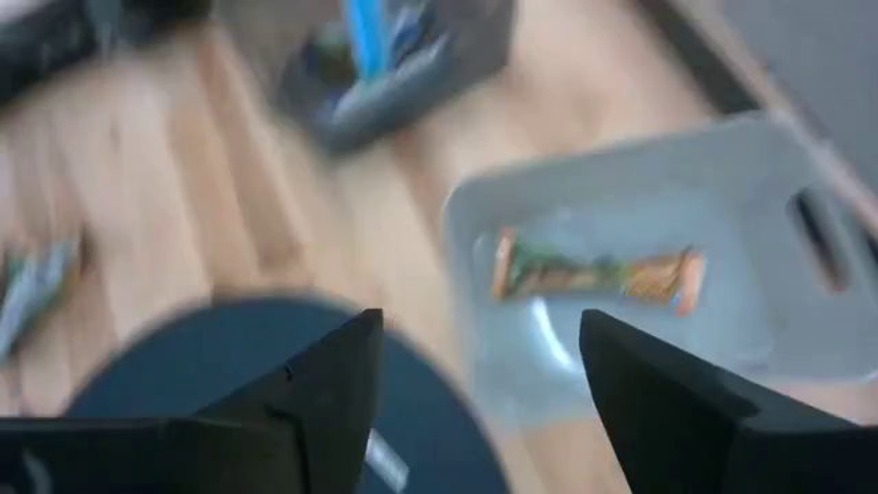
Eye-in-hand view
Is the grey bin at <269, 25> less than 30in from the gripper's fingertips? Yes.
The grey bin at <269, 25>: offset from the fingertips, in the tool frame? 6.0in to the left, 4.0in up, 12.1in forward.
